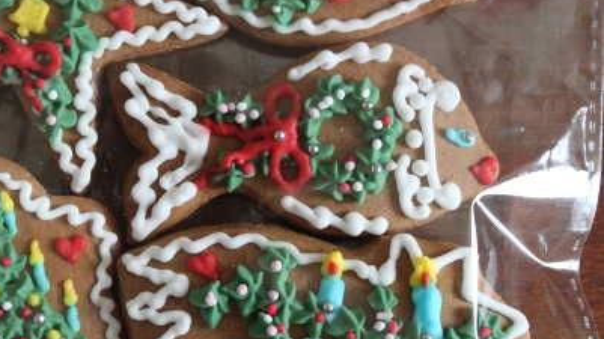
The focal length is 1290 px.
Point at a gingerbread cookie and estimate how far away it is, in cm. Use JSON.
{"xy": [320, 312], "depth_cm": 32.6}
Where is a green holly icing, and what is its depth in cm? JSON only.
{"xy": [345, 321], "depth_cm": 32.7}
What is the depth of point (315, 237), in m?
0.344
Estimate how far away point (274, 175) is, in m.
0.331
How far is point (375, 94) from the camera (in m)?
0.334
